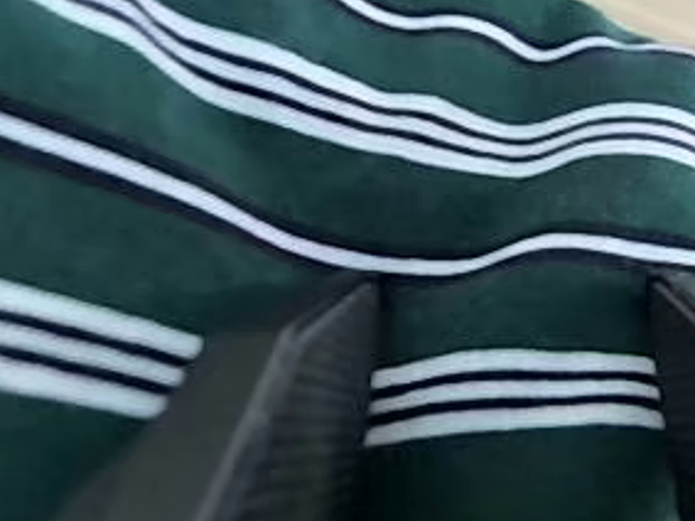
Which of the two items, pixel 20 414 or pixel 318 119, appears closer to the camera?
pixel 20 414

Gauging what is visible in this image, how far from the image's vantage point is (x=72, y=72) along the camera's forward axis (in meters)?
0.09

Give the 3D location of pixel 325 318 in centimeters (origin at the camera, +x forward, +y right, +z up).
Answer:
(8.2, -0.2, -0.6)

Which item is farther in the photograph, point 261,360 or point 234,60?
point 234,60

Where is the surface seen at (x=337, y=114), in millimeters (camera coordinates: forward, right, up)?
(107, -1, 21)

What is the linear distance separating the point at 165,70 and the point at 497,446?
6.2 centimetres

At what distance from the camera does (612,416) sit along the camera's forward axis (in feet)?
0.29

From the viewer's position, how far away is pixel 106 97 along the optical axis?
8.9cm

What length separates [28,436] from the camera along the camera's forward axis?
0.248ft

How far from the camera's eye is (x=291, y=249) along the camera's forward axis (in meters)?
0.10

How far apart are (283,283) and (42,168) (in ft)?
0.10

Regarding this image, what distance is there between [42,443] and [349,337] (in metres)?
0.03

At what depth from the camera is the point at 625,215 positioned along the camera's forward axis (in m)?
0.10

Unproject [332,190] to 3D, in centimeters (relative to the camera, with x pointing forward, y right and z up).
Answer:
(10.5, -0.2, 1.0)

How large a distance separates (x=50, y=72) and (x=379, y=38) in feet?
0.16

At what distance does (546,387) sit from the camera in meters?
0.09

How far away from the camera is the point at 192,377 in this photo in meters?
0.07

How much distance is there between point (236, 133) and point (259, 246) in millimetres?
16

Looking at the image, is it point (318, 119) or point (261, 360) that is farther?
point (318, 119)

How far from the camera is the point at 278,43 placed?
0.11 metres
